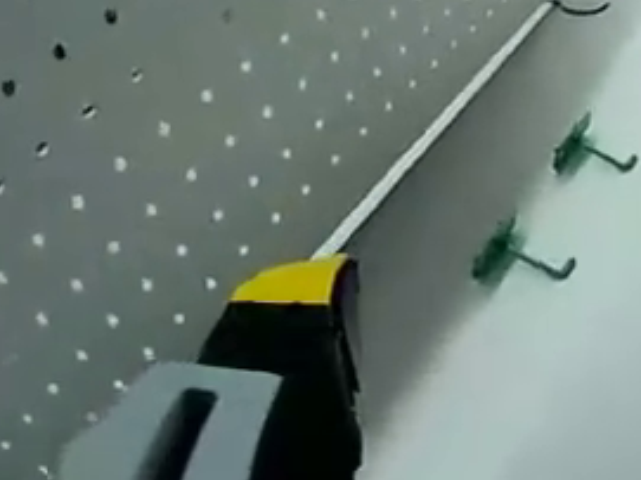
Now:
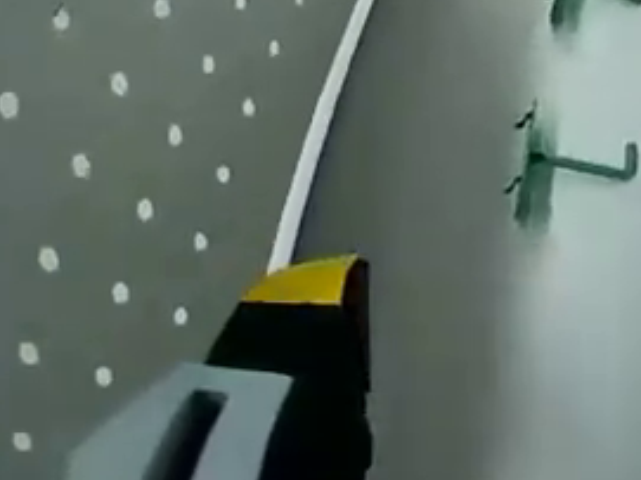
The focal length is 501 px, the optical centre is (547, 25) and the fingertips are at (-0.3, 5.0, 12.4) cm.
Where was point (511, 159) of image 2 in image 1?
[488, 247]
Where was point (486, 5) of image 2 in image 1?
[509, 152]
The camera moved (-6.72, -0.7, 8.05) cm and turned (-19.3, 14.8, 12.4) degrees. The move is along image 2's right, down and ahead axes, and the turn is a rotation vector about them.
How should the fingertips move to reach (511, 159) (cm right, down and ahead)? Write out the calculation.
In image 1: (488, 247)
Lens distortion: noticeable, but triangulation still works here
Without the rotation = (488, 247) rotated by (19.3, -14.8, -12.4) degrees = (392, 93)
Shift in x = 392 - 511 = -119 px
Pixels from centre = 392 - 547 = -155 px
Depth = (focal length * move right - pixels from centre * move ahead) / shift = (501 * (-6.72) - (-155) * 8.05) / (-119) = (-3366.72 - (-1247.75)) / (-119) = -2118.97 / (-119) = 17.8 cm
Right of the camera = (x - centre x) * depth / focal length = (511 - 547) * 17.8 / 501 = -1.3 cm
Down from the camera = (y - centre y) * depth / focal length = (159 - 25) * 17.8 / 501 = 4.8 cm
From the fingertips = (right, down, depth) - fingertips = (-1.3, 4.8, 17.8) - (-0.3, 5.0, 12.4) = (-1.0, -0.2, 5.4) cm
Would closing now pinch that exact spot? no
